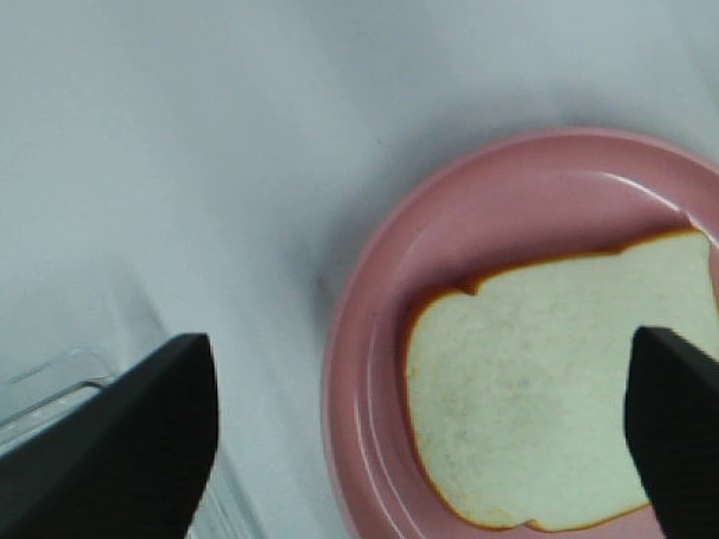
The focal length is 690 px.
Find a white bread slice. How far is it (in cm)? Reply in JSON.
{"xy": [516, 366], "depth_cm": 26.5}
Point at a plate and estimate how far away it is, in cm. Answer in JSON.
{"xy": [528, 197], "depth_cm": 29.0}
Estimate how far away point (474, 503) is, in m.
0.264
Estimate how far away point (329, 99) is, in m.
0.295
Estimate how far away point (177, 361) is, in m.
0.103
